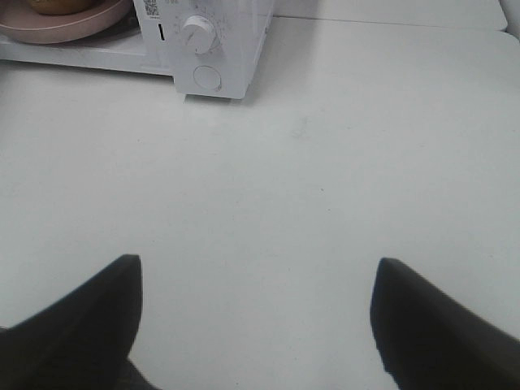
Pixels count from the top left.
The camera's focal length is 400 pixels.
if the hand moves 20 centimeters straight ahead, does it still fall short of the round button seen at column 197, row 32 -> Yes
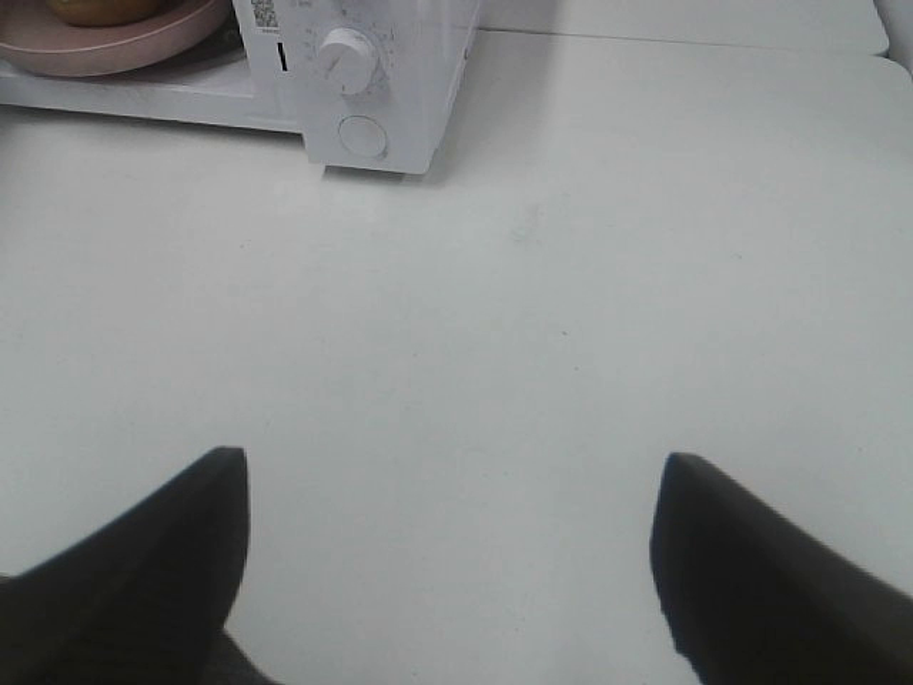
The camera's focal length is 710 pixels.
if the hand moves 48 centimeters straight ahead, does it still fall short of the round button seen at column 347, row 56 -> No
